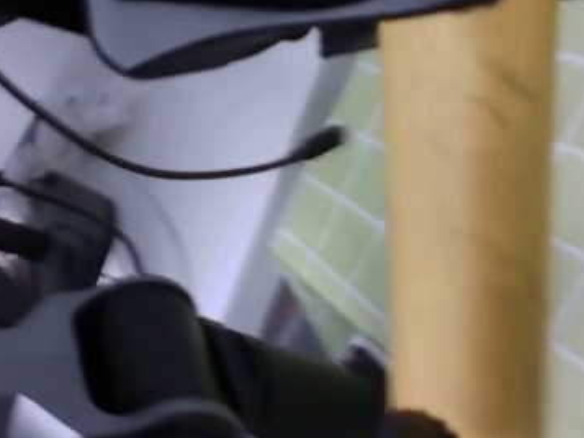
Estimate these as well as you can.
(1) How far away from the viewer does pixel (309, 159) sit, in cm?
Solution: Approx. 56.0 cm.
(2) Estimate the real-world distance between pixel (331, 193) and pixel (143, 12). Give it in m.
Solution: Approx. 0.412 m.
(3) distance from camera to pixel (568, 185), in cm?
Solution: Approx. 43.0 cm.
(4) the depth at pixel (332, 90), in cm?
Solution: Approx. 55.9 cm.
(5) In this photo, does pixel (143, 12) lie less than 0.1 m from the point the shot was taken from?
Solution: No.
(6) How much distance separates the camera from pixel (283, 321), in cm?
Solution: Approx. 54.2 cm.
